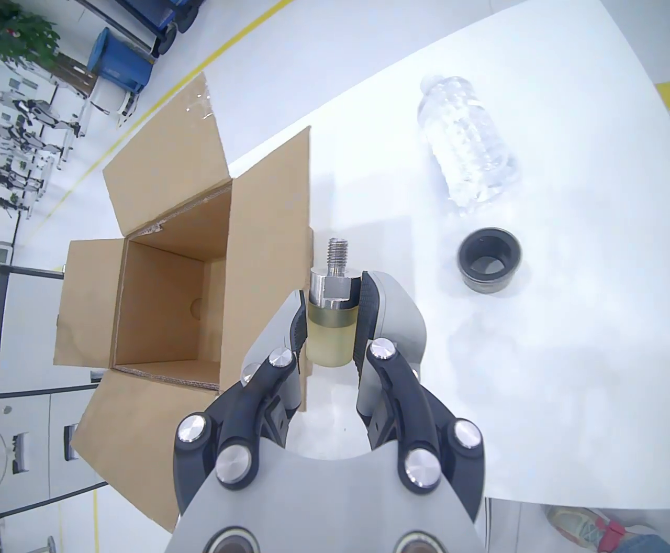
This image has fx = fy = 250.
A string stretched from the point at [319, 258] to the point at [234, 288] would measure 0.171 m.
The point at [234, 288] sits 0.249 m from the camera.
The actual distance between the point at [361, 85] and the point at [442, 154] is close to 0.239 m.
